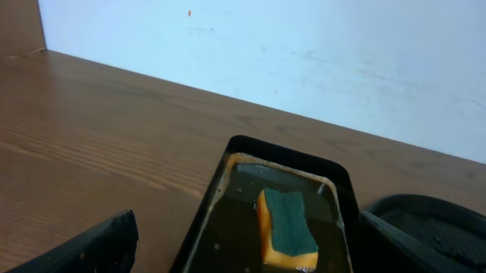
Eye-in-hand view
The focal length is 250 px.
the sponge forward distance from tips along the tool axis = 4.1 inches.
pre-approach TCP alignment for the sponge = Right 1.8 inches; down 5.4 inches.
